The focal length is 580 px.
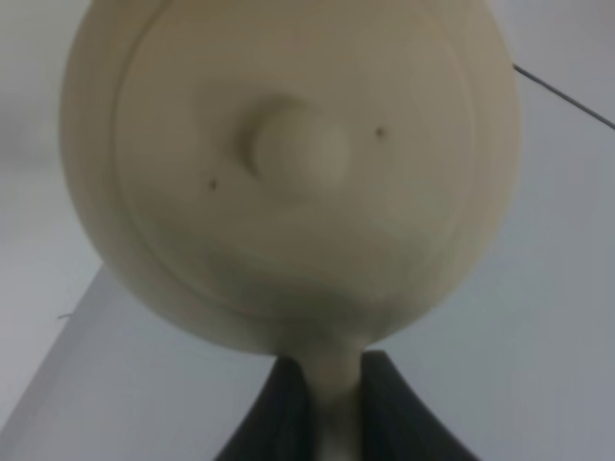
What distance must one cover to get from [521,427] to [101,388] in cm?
24.2

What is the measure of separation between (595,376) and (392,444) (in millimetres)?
274

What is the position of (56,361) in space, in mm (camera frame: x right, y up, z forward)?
(-143, -73, 337)

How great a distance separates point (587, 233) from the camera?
0.300m

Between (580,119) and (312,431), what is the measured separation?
0.820ft

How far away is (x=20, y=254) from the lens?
24.3cm

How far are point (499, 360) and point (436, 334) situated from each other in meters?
0.036

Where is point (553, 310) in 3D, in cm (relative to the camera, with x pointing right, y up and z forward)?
(13.2, -4.1, 31.1)

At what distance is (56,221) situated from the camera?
25.2 cm

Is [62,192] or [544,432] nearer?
[62,192]

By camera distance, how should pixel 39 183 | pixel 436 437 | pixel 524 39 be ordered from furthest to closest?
pixel 524 39, pixel 39 183, pixel 436 437

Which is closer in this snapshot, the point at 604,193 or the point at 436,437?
the point at 436,437

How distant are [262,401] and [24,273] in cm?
19.6

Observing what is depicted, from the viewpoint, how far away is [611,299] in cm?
30.4

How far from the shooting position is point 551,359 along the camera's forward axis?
0.315 m

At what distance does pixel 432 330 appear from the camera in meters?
0.324

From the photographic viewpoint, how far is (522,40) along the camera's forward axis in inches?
11.33

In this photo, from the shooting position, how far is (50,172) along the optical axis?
0.741 ft

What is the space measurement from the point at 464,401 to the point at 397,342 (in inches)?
1.95

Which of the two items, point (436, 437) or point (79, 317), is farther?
point (79, 317)

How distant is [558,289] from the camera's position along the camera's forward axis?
1.011 feet

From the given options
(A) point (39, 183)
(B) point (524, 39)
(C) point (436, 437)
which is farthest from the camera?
(B) point (524, 39)

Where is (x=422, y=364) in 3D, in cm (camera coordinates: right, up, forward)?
(6.6, -7.4, 32.8)
